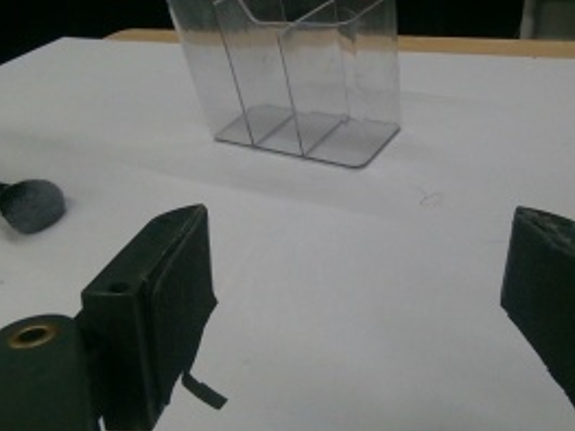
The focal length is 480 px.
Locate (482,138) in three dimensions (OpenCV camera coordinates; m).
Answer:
(0.120, -0.047, 0.285)

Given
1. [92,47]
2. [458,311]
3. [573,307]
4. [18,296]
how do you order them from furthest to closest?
[92,47], [18,296], [458,311], [573,307]

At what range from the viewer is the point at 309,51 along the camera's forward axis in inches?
9.87

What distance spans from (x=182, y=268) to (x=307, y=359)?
0.373 feet

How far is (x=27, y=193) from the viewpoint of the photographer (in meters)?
0.293

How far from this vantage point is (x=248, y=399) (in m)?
0.178

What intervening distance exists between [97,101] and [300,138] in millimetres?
253

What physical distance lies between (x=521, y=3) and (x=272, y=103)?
148.7 cm

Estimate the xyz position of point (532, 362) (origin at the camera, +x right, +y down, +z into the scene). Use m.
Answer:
(0.089, 0.053, 0.165)

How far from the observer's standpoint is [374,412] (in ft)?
0.535

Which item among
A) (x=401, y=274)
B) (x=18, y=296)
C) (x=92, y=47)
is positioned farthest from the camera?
(x=92, y=47)

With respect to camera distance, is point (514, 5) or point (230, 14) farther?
point (514, 5)

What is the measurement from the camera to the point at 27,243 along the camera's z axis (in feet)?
0.950

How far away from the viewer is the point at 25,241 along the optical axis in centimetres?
29.3

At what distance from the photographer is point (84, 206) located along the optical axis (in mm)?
312

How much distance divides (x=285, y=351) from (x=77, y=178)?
22.6 cm

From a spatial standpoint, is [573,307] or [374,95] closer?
[573,307]

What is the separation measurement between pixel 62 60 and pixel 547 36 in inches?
56.75

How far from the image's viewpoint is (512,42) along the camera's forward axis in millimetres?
451

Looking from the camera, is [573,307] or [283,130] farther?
[283,130]

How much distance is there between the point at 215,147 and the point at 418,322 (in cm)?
20.6

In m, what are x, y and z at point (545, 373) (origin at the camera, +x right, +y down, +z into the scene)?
(0.091, 0.056, 0.160)

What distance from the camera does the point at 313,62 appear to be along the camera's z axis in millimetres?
253
